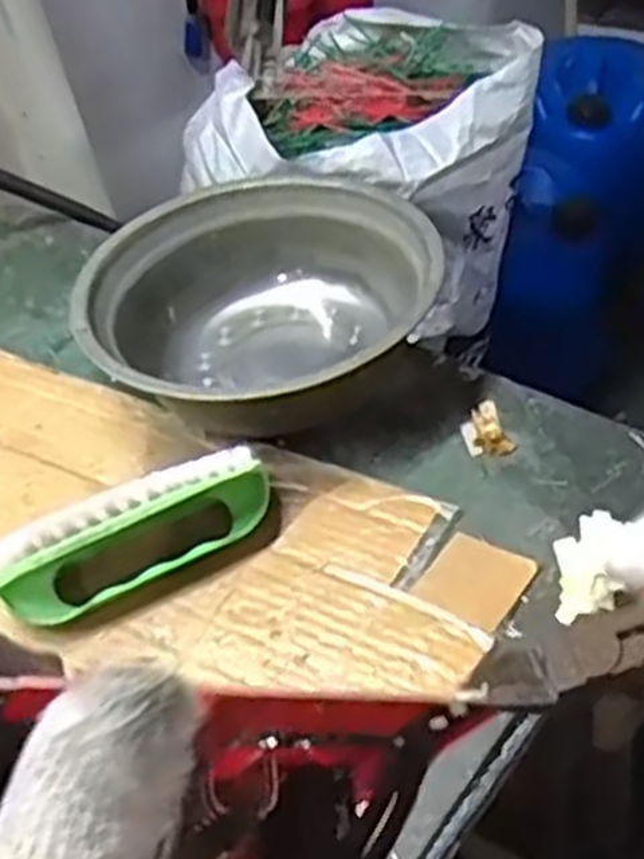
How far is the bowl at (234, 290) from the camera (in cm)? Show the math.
Endpoints: (70, 299), (436, 299)
True size ≈ 20.4 cm
Size in the image = 436 - 70 = 366 px
Focal length ≈ 1020 px
Depth = focal length × true size / size in the image = 1020 × 20.4 / 366 = 56.9 cm
